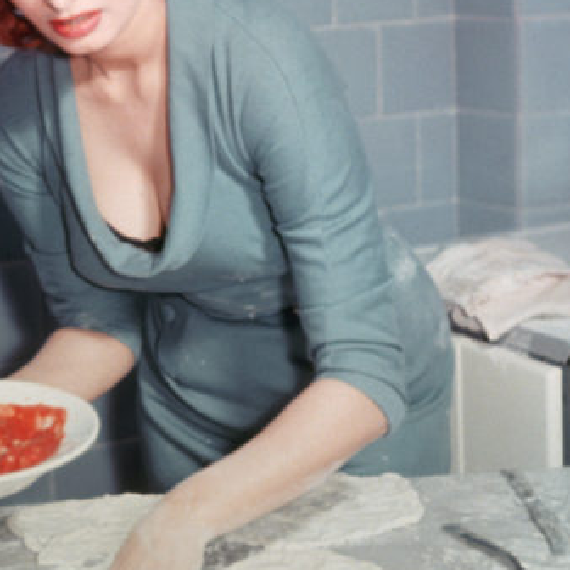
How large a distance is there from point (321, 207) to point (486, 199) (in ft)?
4.44

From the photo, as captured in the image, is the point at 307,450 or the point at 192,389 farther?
the point at 192,389

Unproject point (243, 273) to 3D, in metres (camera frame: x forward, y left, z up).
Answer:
(1.67, 0.05, 0.01)

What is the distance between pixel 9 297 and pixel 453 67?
99 centimetres

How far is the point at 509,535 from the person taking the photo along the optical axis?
143cm

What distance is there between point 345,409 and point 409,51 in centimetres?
140

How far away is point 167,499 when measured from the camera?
1.41 metres

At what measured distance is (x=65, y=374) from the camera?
5.80 feet

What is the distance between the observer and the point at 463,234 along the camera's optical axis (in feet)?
9.53

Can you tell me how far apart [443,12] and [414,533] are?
156 centimetres

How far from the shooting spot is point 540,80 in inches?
107

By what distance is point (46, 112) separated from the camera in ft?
5.54

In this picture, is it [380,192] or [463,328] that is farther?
[380,192]

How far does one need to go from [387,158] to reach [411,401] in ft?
3.33

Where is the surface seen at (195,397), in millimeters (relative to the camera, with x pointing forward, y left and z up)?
(1864, 116, -147)

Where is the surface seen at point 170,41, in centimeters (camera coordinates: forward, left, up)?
(157, 13, 27)

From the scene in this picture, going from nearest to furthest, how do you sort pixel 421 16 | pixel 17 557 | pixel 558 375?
1. pixel 17 557
2. pixel 558 375
3. pixel 421 16

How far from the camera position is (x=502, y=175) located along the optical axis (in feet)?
9.12

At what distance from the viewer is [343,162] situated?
5.07 feet

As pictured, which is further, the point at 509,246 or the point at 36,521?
the point at 509,246

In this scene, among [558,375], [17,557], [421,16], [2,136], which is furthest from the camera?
[421,16]

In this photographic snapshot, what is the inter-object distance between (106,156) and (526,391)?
84 centimetres

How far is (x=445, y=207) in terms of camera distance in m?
2.89
